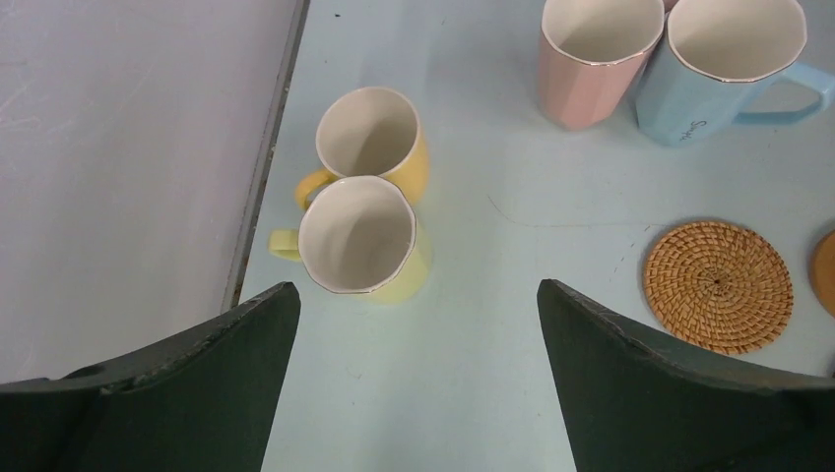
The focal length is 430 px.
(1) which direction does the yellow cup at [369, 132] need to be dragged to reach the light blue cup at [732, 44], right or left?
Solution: Right.
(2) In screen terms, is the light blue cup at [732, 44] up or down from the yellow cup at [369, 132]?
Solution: Up.
